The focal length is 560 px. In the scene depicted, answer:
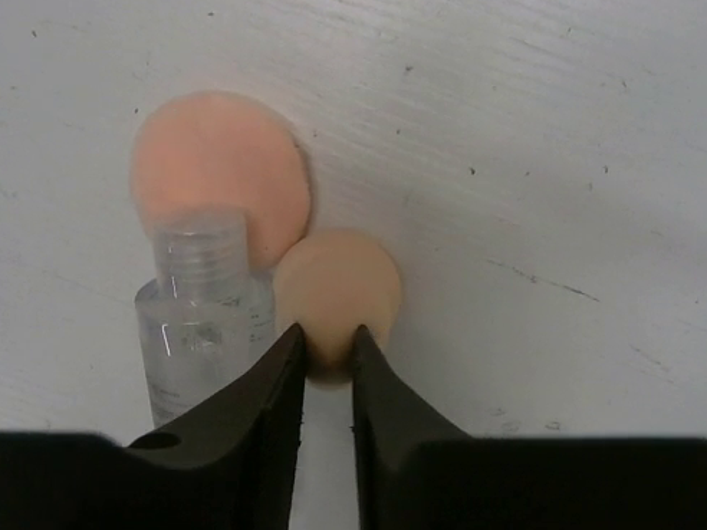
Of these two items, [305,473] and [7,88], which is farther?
[305,473]

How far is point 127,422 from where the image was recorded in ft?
0.726

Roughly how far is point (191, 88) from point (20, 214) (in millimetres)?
79

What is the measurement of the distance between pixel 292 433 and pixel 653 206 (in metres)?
0.126

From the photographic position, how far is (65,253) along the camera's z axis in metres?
0.198

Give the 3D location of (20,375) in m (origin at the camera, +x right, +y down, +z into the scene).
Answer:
(-0.132, 0.044, 0.220)

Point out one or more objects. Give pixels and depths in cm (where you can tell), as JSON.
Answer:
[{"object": "small peach sponge", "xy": [341, 290], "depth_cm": 16.1}, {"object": "clear tube", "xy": [197, 326]}]

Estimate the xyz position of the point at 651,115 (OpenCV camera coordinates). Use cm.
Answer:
(8.5, -4.2, 15.9)

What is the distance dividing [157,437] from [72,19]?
0.147 m

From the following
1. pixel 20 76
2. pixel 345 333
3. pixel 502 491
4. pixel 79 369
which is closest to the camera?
pixel 502 491

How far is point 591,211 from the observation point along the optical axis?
17.1 cm

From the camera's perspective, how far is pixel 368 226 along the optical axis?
181 mm

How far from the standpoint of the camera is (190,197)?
174 millimetres

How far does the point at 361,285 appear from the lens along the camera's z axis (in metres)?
0.165

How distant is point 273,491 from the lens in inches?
3.52

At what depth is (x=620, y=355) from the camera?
185mm

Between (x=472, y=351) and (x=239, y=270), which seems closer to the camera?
(x=239, y=270)

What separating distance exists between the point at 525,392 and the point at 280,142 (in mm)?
117
